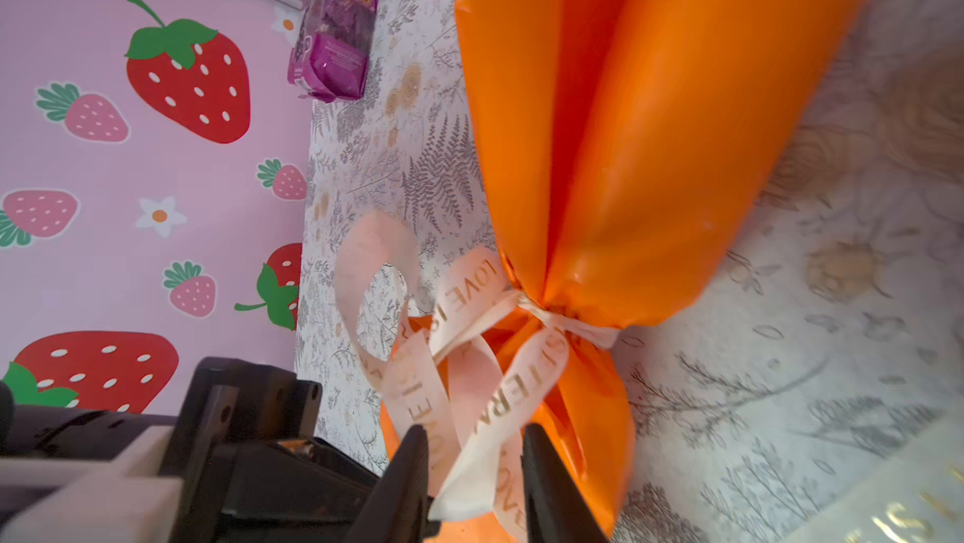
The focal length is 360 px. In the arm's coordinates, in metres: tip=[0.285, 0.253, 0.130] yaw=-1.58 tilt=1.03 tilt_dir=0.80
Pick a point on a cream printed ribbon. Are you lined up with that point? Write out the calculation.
Cream printed ribbon: pixel (465, 484)
Where the gripper would land, going straight down: (600, 405)
Gap right in the picture: about -0.037 m
Gap up in the picture: about -0.028 m
Picture right, in the arm's axes = (cos(yaw), sin(yaw)) = (cos(-1.58), sin(-1.58)) = (-0.009, -1.000)
Picture up, in the arm's axes = (-sin(yaw), cos(yaw)) = (1.000, -0.009)
Move = gap right * picture right + gap up * picture up = -0.037 * (-0.009, -1.000) + (-0.028) * (1.000, -0.009) = (-0.028, 0.037) m
Target = tip + move = (0.285, 0.253) + (-0.028, 0.037) = (0.257, 0.290) m
Length of the move = sqrt((-0.028)^2 + 0.037^2) = 0.046 m
Lined up (within 0.02 m)? 0.046 >= 0.02, so no
